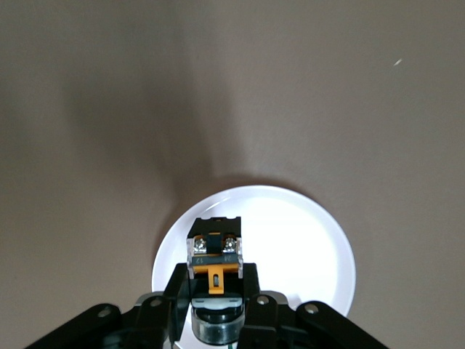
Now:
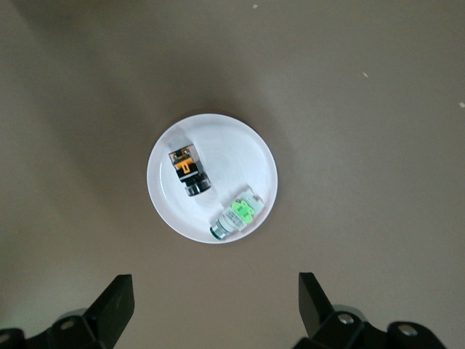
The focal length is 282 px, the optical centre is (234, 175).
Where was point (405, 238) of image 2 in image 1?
out of view
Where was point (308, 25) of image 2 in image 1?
[451, 113]
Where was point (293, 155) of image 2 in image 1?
[370, 272]
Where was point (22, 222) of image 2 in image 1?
out of view
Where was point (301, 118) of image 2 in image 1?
[398, 228]
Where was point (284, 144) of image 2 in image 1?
[364, 254]
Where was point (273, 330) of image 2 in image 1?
out of view
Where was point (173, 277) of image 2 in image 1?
out of view
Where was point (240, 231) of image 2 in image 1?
out of view
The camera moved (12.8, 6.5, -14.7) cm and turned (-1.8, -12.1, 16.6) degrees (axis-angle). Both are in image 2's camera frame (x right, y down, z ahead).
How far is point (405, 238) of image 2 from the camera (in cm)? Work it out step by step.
Same point in image 1: out of view, so can't triangulate
Estimated depth: about 39.8 cm
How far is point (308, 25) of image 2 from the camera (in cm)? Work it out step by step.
Same point in image 1: (451, 113)
Lens distortion: small
Without the rotation = (451, 113) rotated by (1.8, 12.1, -16.6) degrees = (532, 6)
Disparity in x = 532 - 308 = 224 px
Pixels from centre = 532 - 234 = 298 px
Depth = (focal length * move right - pixels from centre * move ahead) / disparity = (282 * 12.8 - 298 * (-14.7)) / 224 = (3609.6 - (-4380.6)) / 224 = 7990.2 / 224 = 35.7 cm
